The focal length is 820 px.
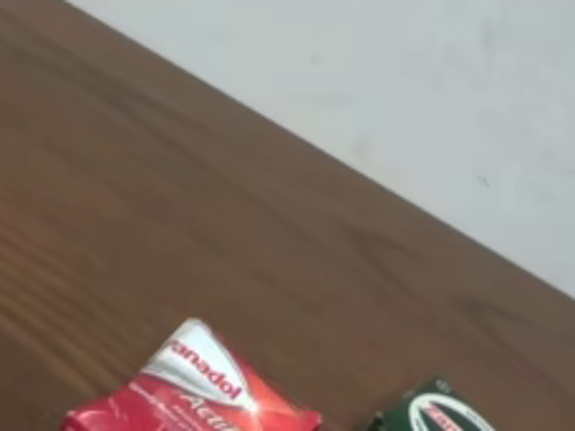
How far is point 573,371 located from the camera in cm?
54.6

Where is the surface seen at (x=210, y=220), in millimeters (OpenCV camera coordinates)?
(-47, 3, 487)

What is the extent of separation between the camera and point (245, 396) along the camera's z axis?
319mm

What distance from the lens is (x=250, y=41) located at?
62.7cm

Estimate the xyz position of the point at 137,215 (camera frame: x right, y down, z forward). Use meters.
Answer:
(-0.085, 0.000, 0.454)

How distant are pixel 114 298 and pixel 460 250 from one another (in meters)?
0.306

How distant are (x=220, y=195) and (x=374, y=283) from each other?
0.361 feet

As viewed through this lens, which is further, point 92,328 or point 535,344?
point 535,344

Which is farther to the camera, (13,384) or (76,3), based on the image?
(76,3)

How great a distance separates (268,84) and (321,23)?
2.45 inches

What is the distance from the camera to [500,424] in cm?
45.8

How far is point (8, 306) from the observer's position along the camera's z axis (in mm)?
350

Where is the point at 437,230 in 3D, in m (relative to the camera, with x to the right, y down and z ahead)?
(0.109, 0.011, 0.623)

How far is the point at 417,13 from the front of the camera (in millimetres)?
589

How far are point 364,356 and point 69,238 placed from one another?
169 mm

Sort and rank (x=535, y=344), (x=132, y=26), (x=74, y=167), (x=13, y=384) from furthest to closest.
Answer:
(x=132, y=26) → (x=535, y=344) → (x=74, y=167) → (x=13, y=384)

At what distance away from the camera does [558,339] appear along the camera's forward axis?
22.56 inches

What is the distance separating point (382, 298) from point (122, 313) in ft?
0.601

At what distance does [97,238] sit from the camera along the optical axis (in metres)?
0.421

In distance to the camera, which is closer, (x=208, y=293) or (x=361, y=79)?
(x=208, y=293)

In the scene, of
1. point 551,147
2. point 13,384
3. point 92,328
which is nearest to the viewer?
point 13,384

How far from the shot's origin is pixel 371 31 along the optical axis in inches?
23.65

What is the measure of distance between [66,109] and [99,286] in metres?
0.168
